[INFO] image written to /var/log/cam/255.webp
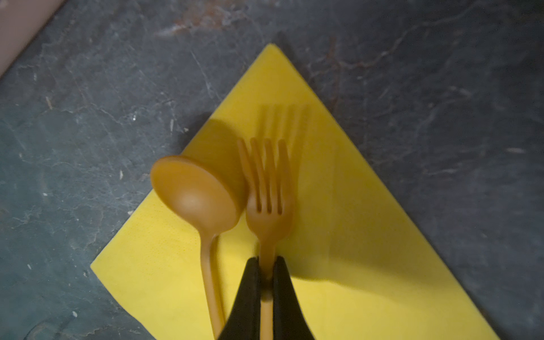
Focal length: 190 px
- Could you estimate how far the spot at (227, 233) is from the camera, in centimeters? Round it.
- around 10 cm
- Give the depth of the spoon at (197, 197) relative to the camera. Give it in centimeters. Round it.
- around 8 cm
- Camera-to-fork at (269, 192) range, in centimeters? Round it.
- around 8 cm
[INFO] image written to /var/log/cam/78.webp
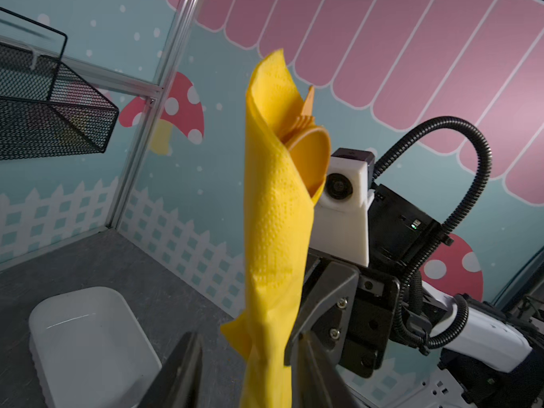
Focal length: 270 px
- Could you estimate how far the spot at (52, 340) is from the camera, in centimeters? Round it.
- around 47 cm
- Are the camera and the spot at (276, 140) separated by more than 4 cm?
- yep
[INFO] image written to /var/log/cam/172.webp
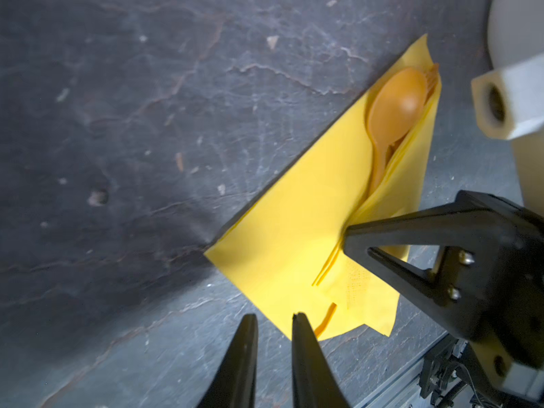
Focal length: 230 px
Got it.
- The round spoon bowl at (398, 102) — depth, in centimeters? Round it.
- around 14 cm
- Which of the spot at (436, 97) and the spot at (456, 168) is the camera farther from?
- the spot at (456, 168)
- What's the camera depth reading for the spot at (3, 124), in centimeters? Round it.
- around 7 cm
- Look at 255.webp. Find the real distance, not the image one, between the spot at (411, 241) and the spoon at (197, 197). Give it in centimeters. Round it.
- around 9 cm
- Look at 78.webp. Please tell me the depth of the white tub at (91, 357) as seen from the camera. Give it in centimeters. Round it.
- around 49 cm
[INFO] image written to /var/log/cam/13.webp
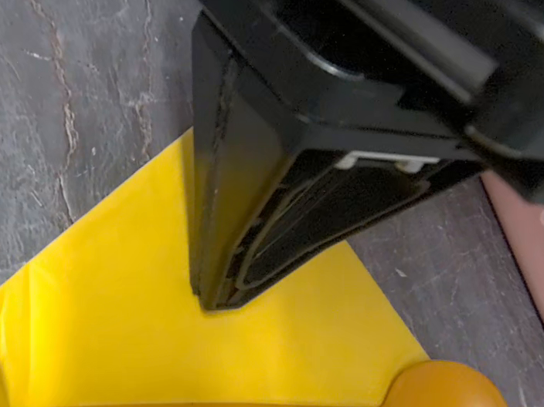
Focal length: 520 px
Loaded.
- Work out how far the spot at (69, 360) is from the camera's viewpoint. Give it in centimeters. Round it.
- around 13 cm
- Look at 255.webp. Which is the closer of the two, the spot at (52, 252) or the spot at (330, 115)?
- the spot at (330, 115)
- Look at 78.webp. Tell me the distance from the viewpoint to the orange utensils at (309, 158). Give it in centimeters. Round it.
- around 11 cm
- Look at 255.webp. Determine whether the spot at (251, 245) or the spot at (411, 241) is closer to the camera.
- the spot at (411, 241)
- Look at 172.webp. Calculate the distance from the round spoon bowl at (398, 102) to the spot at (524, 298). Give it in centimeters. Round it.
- around 11 cm
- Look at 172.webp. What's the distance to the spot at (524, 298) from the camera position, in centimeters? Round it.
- around 11 cm
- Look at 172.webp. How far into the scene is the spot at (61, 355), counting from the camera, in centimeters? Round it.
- around 9 cm
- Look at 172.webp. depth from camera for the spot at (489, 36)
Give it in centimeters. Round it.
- around 20 cm
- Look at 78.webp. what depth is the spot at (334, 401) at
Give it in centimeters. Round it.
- around 7 cm
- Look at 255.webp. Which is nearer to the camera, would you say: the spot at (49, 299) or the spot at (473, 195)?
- the spot at (473, 195)
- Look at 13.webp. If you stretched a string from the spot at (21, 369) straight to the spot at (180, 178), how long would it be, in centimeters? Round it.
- around 8 cm
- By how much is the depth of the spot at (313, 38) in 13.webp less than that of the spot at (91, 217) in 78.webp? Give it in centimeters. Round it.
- 66 cm
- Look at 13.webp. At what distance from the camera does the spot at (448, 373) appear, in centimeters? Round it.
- around 21 cm
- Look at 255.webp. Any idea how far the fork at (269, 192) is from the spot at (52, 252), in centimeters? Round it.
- around 21 cm
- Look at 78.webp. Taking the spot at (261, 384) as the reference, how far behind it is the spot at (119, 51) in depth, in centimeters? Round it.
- around 46 cm
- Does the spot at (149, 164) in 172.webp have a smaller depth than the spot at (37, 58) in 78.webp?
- yep
